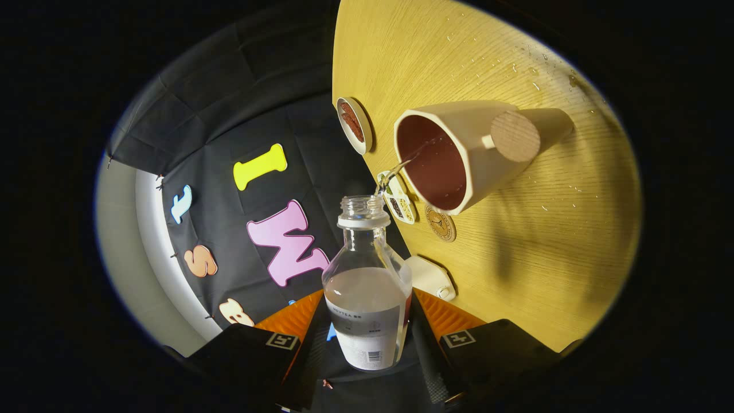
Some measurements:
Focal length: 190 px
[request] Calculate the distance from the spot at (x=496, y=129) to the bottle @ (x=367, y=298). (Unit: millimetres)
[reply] Approximately 117 mm
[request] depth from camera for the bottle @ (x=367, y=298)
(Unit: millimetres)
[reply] Approximately 100 mm
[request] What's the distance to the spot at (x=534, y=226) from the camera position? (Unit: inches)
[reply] Approximately 5.9 in
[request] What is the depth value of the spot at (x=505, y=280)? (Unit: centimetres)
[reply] Approximately 22.6 cm
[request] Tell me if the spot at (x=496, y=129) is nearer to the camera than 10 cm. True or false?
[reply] True
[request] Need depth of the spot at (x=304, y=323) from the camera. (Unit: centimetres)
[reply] Approximately 8.9 cm
